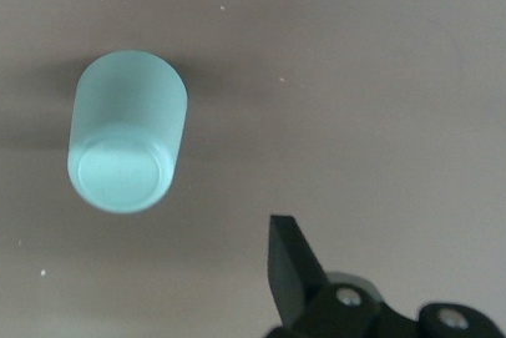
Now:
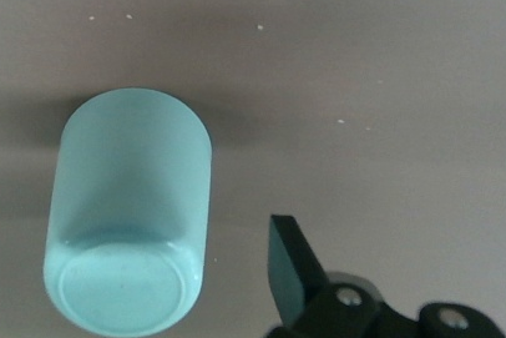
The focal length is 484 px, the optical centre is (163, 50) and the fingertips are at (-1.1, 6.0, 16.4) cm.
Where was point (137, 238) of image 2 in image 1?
[131, 138]
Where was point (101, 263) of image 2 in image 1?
[107, 153]
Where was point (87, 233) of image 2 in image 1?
[98, 137]
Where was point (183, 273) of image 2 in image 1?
[161, 166]
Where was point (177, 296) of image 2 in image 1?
[156, 179]
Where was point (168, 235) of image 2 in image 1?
[153, 137]
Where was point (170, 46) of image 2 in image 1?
[159, 21]
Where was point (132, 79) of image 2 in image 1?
[131, 44]
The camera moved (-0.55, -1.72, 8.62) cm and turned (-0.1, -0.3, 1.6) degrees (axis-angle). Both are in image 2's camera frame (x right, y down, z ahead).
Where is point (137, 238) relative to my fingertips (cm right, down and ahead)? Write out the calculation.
In image 1: (131, 138)
Lens distortion: small
Corrected for the turn = (131, 138) rotated by (0.1, 0.3, -1.6) degrees = (136, 138)
Shift in y = 138 - 238 = -100 px
Pixels from centre = 138 - 50 = 88 px
Depth = (focal length * move down - pixels from centre * move ahead) / shift = (484 * (-1.72) - 88 * 8.62) / (-100) = (-832.48 - 758.56) / (-100) = -1591.04 / (-100) = 15.9 cm
Right of the camera = (x - centre x) * depth / focal length = (137 - 163) * 15.9 / 484 = -0.9 cm
Down from the camera = (y - centre y) * depth / focal length = (238 - 50) * 15.9 / 484 = 6.2 cm
From the fingertips = (right, down, depth) - fingertips = (-0.9, 6.2, 15.9) - (-1.1, 6.0, 16.4) = (0.2, 0.2, -0.5) cm
Between the fingers? yes
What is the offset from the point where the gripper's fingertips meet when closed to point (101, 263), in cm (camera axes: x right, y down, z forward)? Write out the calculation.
In image 1: (107, 153)
Lens distortion: small
Corrected for the turn = (107, 153) rotated by (0.1, 0.3, -1.6) degrees = (112, 154)
Shift in y = 154 - 263 = -109 px
Pixels from centre = 154 - 50 = 104 px
Depth = (focal length * move down - pixels from centre * move ahead) / shift = (484 * (-1.72) - 104 * 8.62) / (-109) = (-832.48 - 896.48) / (-109) = -1728.96 / (-109) = 15.9 cm
Right of the camera = (x - centre x) * depth / focal length = (101 - 163) * 15.9 / 484 = -2.0 cm
Down from the camera = (y - centre y) * depth / focal length = (263 - 50) * 15.9 / 484 = 7.0 cm
From the fingertips = (right, down, depth) - fingertips = (-2.0, 7.0, 15.9) - (-1.1, 6.0, 16.4) = (-0.9, 1.0, -0.5) cm
Between the fingers? maybe
